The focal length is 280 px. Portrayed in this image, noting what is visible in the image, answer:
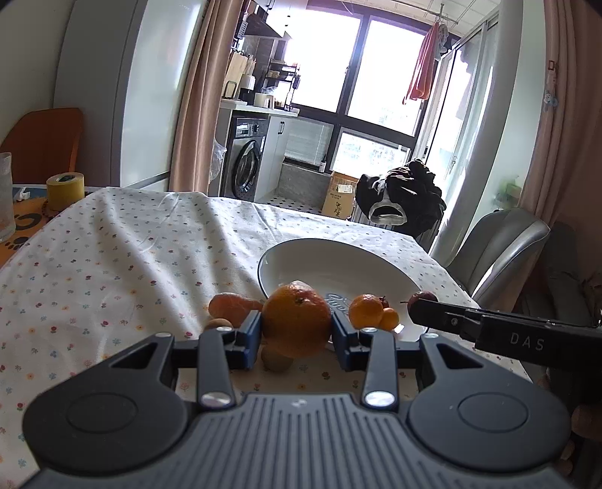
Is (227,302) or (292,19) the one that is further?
(292,19)

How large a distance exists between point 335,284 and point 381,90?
268.1cm

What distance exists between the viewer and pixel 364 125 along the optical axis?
2.55 metres

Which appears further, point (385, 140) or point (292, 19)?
point (385, 140)

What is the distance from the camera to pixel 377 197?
1257 millimetres

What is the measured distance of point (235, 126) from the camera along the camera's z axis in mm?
1557

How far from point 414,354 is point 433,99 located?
265.5cm

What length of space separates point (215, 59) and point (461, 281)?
153.7 centimetres

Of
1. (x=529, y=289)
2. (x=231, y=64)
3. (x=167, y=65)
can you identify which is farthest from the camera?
(x=231, y=64)

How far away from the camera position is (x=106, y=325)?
21.1 centimetres

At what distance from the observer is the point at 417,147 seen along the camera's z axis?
8.017 feet

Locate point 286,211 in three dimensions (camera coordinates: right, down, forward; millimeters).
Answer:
(-24, -80, 568)

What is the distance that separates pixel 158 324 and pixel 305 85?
9.655 ft

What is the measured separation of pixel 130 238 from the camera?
1.088ft

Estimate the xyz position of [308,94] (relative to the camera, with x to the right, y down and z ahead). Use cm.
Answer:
(11.0, -163.2, 259.0)

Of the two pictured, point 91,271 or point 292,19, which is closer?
point 91,271

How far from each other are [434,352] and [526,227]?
47.32 inches

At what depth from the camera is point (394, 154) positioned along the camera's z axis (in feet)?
8.62

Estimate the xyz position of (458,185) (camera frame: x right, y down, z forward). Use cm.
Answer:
(81.3, -33.1, 121.9)

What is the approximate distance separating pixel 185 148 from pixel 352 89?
202.3cm

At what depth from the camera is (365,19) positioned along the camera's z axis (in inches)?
80.53

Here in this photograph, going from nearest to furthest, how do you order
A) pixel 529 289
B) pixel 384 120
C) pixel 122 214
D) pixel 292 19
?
pixel 122 214
pixel 529 289
pixel 292 19
pixel 384 120

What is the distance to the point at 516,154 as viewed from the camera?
1.00m
